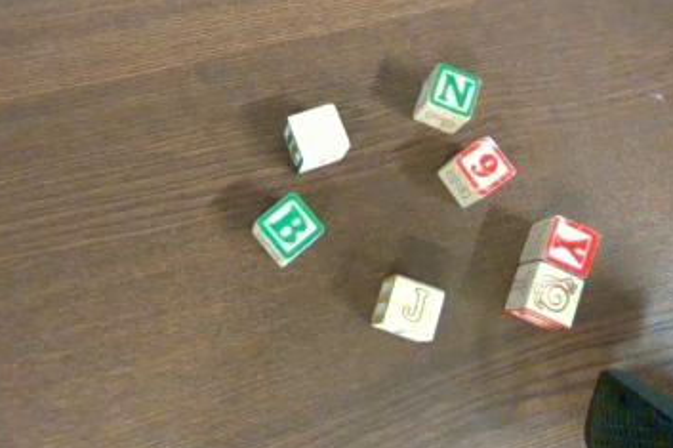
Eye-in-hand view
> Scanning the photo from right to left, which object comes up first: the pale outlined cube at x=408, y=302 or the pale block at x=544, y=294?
the pale block
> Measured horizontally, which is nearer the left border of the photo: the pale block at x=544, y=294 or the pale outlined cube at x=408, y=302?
the pale outlined cube
